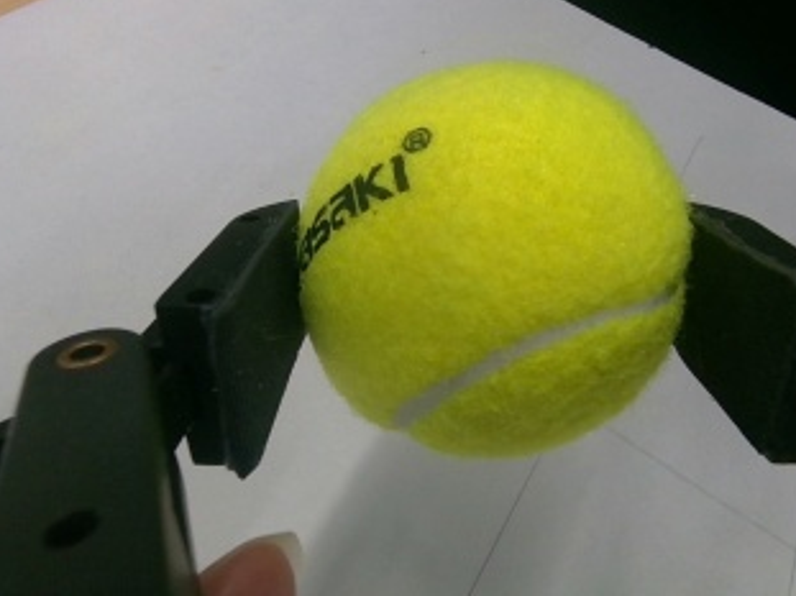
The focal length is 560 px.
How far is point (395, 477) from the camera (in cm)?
17.8
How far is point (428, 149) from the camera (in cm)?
6.6
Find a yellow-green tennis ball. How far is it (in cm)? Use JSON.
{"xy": [497, 228], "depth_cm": 6.2}
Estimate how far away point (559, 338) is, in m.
0.07
